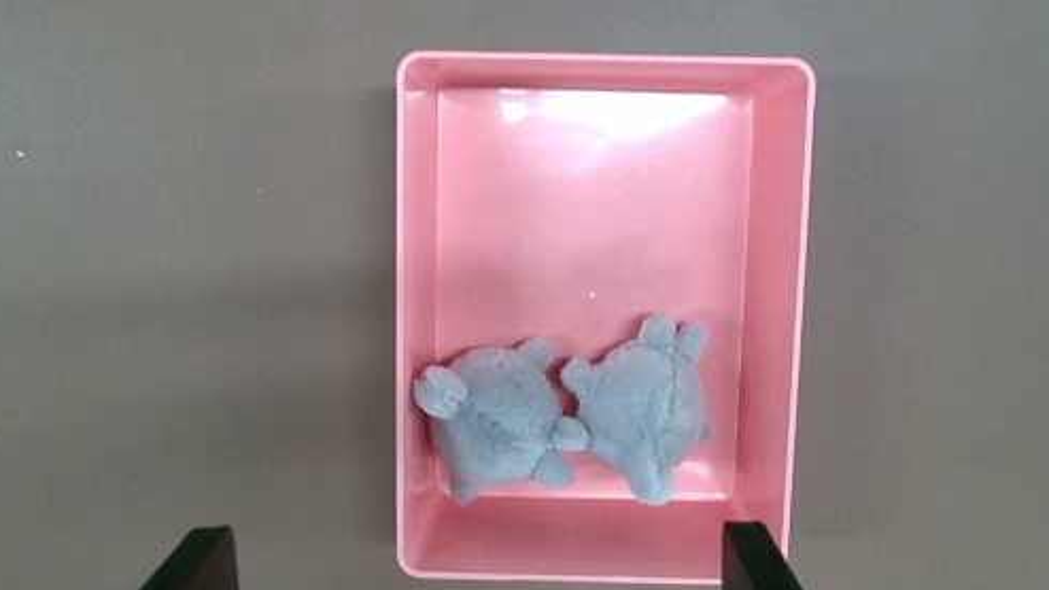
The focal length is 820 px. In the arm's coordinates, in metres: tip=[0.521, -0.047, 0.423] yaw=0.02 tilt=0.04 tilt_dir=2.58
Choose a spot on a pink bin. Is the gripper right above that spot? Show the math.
Pink bin: at (582, 215)
Where the gripper would land: (535, 268)
Error right in the image ~ 0.035 m
Error up in the image ~ 0.037 m
Image right, in the arm's axes = (cos(yaw), sin(yaw)) = (cos(0.02), sin(0.02)) = (1.000, 0.020)
Image up, in the arm's axes = (-sin(yaw), cos(yaw)) = (-0.020, 1.000)
Move = error right * image right + error up * image up = 0.035 * (1.000, 0.020) + 0.037 * (-0.020, 1.000) = (0.034, 0.038) m
New position = tip + move = (0.521, -0.047) + (0.034, 0.038) = (0.555, -0.009) m
Length of the move = sqrt(0.034**2 + 0.038**2) = 0.051 m
Lined up (within 0.02 m)? 0.051 >= 0.02, so no
